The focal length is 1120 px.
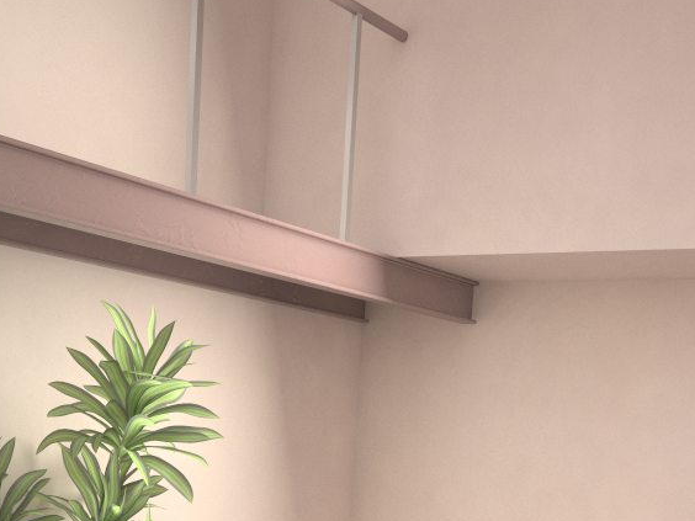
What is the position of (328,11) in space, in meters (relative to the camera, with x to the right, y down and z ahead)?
(-0.06, -1.09, 5.77)

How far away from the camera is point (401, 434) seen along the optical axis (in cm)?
596

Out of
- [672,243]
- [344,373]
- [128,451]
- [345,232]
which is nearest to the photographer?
[128,451]

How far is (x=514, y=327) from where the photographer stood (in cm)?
563

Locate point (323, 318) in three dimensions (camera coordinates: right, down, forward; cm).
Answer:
(-13, 29, 601)

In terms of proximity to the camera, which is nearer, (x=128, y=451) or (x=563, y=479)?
(x=128, y=451)

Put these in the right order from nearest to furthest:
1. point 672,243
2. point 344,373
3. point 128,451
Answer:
point 128,451 < point 672,243 < point 344,373

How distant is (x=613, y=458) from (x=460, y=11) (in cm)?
205

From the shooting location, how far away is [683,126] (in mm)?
4509

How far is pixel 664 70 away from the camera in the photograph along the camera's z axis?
4.60 meters

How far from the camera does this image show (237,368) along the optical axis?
5.51m

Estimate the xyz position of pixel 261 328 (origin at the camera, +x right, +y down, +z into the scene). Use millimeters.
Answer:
(-416, 328, 5655)

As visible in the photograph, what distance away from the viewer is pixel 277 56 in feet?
19.5

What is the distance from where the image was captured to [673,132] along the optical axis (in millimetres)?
4532

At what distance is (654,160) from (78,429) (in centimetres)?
257

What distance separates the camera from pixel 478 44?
5.19m

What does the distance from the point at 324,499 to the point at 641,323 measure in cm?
193

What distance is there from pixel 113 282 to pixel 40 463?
32.7 inches

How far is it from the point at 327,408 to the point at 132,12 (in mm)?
1995

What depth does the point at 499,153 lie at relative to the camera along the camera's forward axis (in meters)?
5.03

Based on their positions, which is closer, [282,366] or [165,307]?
[165,307]

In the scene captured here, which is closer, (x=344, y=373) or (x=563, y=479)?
(x=563, y=479)

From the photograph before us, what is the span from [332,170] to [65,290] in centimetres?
143
